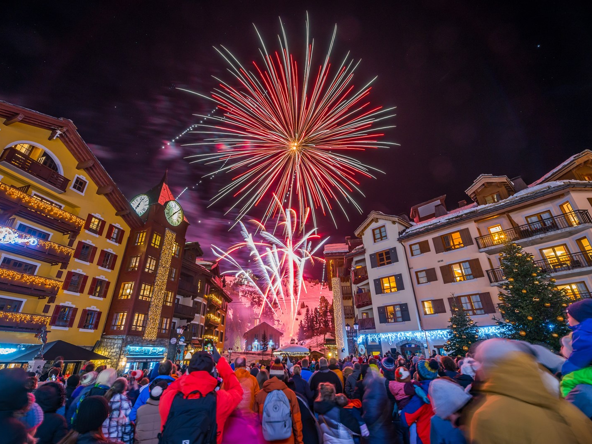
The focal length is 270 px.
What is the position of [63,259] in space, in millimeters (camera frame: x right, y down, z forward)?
(-18077, 2944, 19886)

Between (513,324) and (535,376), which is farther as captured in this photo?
(513,324)

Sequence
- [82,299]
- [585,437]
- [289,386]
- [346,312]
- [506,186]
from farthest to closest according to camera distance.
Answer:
[346,312], [506,186], [82,299], [289,386], [585,437]

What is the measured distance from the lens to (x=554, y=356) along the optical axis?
15.3 ft

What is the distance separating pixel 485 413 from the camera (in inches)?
81.9

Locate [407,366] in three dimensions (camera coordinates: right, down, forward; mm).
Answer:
(5728, 7472, 14244)

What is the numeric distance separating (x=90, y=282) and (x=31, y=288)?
16.8 feet

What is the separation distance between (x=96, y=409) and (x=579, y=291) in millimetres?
27321

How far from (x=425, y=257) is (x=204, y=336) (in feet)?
104

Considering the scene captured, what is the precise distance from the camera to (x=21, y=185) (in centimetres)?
1917

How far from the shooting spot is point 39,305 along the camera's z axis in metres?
18.8

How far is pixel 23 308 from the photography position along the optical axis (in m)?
18.0

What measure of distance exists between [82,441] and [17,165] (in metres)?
24.5

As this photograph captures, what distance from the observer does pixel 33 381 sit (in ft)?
14.4

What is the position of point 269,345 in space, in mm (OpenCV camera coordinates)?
(-5608, 25251, 54493)

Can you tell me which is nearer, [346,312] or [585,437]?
[585,437]

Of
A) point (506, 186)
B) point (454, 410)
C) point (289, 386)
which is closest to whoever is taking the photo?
point (454, 410)

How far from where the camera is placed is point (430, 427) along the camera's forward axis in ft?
14.1

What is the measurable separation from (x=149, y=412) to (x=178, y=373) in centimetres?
392

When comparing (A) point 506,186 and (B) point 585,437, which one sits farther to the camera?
(A) point 506,186

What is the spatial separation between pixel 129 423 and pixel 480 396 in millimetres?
5198

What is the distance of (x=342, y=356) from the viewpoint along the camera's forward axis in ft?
110

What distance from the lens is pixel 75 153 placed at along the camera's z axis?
2316 centimetres
